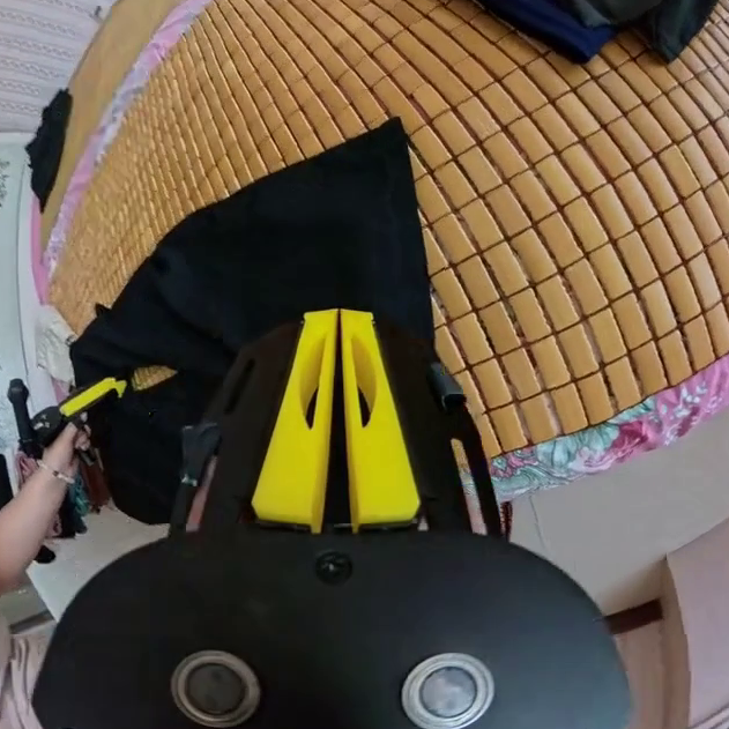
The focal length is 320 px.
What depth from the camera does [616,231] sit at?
0.194 m

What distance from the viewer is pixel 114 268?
52.9 centimetres

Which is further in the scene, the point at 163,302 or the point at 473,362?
the point at 163,302

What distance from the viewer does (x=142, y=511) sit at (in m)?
0.597

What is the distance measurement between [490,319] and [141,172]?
651 millimetres

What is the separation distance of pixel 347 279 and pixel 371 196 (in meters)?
0.077

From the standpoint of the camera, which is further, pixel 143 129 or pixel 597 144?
pixel 143 129

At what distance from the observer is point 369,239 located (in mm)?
265

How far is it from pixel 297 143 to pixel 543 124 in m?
0.256

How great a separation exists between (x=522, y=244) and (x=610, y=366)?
0.396 ft

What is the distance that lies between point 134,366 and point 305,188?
449 mm

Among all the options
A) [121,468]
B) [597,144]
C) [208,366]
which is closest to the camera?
[597,144]

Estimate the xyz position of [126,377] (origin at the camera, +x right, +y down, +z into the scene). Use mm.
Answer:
(-436, 38, 499)

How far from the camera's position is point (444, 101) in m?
0.223

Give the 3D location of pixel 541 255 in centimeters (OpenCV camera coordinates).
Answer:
(14.1, -8.0, 22.5)

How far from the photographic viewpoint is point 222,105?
34.0 cm

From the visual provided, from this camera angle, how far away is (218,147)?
35.2 centimetres

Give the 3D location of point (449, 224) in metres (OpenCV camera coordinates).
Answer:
(0.074, -0.115, 0.250)

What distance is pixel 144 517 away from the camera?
1.984 ft

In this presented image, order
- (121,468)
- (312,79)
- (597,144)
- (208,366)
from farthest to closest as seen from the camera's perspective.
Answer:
(121,468) → (208,366) → (312,79) → (597,144)

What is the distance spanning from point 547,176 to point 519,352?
144 millimetres

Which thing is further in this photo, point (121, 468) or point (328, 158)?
point (121, 468)

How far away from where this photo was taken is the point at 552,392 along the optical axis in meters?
0.242
